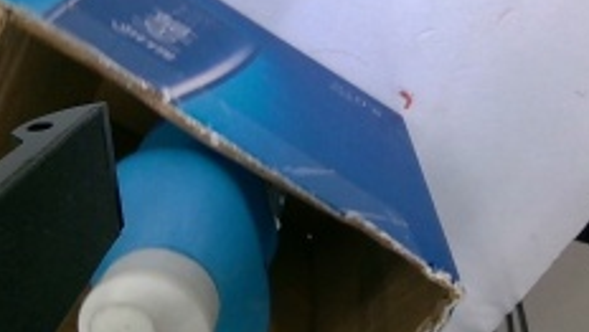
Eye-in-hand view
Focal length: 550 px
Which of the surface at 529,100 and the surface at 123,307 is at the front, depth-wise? the surface at 123,307
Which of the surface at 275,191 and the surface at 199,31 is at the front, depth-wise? the surface at 275,191
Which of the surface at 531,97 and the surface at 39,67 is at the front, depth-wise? the surface at 39,67
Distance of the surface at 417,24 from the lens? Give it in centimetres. 29.6 cm
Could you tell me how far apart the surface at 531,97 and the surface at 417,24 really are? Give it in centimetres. 8.1 cm
